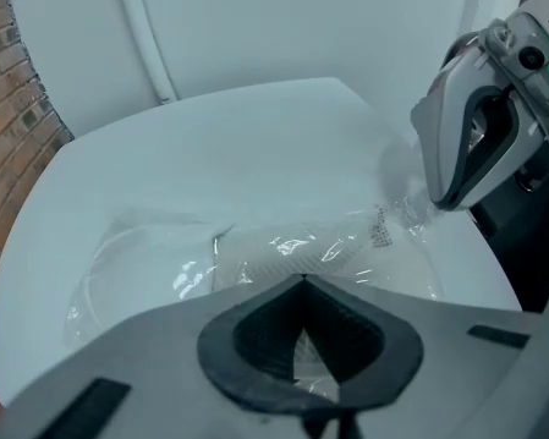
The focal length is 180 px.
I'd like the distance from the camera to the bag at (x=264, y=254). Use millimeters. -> The bag at (x=264, y=254) sits about 157 mm away.
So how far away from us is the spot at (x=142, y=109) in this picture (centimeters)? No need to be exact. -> Maybe 41 cm.
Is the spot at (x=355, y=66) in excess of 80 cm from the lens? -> no
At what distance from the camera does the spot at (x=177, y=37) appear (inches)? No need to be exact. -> About 11 in from the camera.
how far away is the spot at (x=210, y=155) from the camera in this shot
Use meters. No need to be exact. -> I'd estimate 0.23 m.
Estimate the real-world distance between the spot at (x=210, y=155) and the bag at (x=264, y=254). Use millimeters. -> They're about 152 mm apart.
